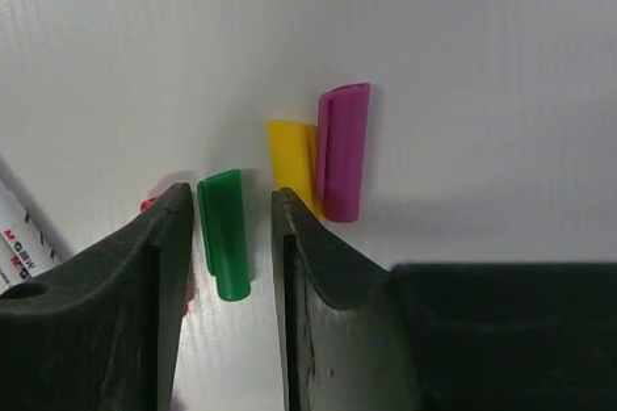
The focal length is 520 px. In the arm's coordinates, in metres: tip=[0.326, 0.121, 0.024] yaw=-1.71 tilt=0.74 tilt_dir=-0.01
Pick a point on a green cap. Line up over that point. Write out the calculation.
Green cap: pixel (219, 192)
Going straight down, the gripper lands at: (245, 182)
Gap right in the image ≈ -0.008 m
Gap up in the image ≈ -0.002 m
Image right, in the arm's axes = (cos(yaw), sin(yaw)) = (cos(-1.71), sin(-1.71)) = (-0.139, -0.990)
Image up, in the arm's axes = (-sin(yaw), cos(yaw)) = (0.990, -0.139)
Move = gap right × image right + gap up × image up = -0.008 × (-0.139, -0.990) + (-0.002) × (0.990, -0.139) = (-0.001, 0.008) m
Goal = tip + move = (0.326, 0.121) + (-0.001, 0.008) = (0.325, 0.129) m
Distance to move = √((-0.001)² + 0.008²) = 0.008 m
Lined up before moving (within 0.02 m)? 0.008 < 0.02, so yes
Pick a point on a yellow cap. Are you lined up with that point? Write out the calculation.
Yellow cap: pixel (292, 139)
Going straight down, the gripper lands at: (245, 182)
Gap right in the image ≈ 0.014 m
Gap up in the image ≈ 0.015 m
Image right, in the arm's axes = (cos(yaw), sin(yaw)) = (cos(-1.71), sin(-1.71)) = (-0.139, -0.990)
Image up, in the arm's axes = (-sin(yaw), cos(yaw)) = (0.990, -0.139)
Move = gap right × image right + gap up × image up = 0.014 × (-0.139, -0.990) + 0.015 × (0.990, -0.139) = (0.013, -0.016) m
Goal = tip + move = (0.326, 0.121) + (0.013, -0.016) = (0.339, 0.105) m
Distance to move = √(0.013² + (-0.016)²) = 0.021 m
Lined up (within 0.02 m)? 0.021 ≥ 0.02, so no
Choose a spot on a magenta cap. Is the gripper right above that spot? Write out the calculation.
Magenta cap: pixel (341, 107)
Going straight down, the gripper lands at: (245, 182)
Gap right in the image ≈ 0.028 m
Gap up in the image ≈ 0.025 m
Image right, in the arm's axes = (cos(yaw), sin(yaw)) = (cos(-1.71), sin(-1.71)) = (-0.139, -0.990)
Image up, in the arm's axes = (-sin(yaw), cos(yaw)) = (0.990, -0.139)
Move = gap right × image right + gap up × image up = 0.028 × (-0.139, -0.990) + 0.025 × (0.990, -0.139) = (0.021, -0.031) m
Goal = tip + move = (0.326, 0.121) + (0.021, -0.031) = (0.347, 0.090) m
Distance to move = √(0.021² + (-0.031)²) = 0.037 m
Lined up (within 0.02 m)? 0.037 ≥ 0.02, so no
